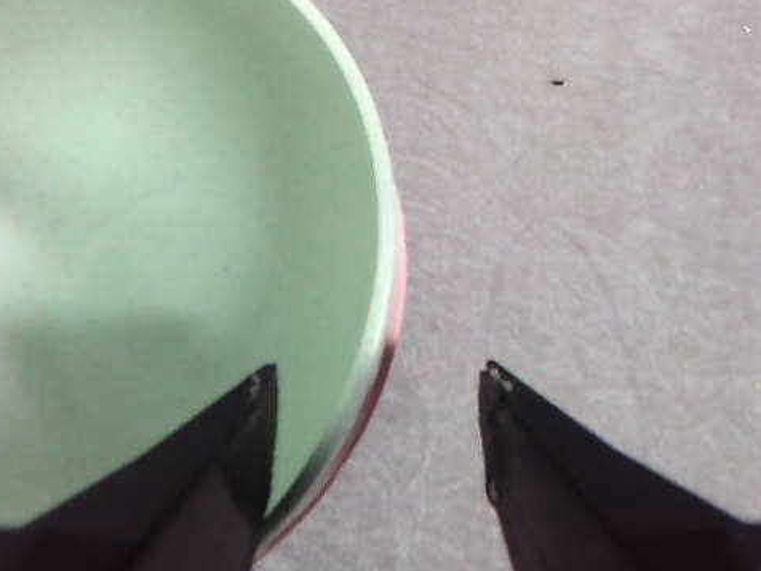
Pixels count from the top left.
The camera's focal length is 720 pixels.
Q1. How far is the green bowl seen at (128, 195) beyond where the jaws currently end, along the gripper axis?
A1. 8.6 cm.

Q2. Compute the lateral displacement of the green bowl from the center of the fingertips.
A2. Left: 7.2 cm.

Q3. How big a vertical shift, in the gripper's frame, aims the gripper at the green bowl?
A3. Up: 1.1 cm.

